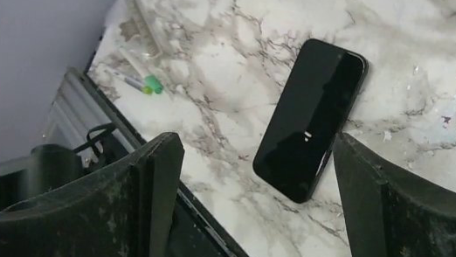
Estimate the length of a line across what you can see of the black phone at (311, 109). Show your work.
Real size ≈ 14.6 cm
Opposite edges: (277, 189), (339, 47)
Size in the image = √((339 - 277)² + (189 - 47)²) = 155 px
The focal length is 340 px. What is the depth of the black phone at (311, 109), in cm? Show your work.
Distance from the camera = focal length × real size / size in the image = 340 × 14.6 / 155 = 32.0 cm
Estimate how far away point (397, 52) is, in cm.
29.1
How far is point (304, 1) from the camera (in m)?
0.354
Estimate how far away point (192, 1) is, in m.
0.456
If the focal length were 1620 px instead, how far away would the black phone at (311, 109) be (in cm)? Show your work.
Distance from the camera = focal length × real size / size in the image = 1620 × 14.6 / 155 = 152.6 cm
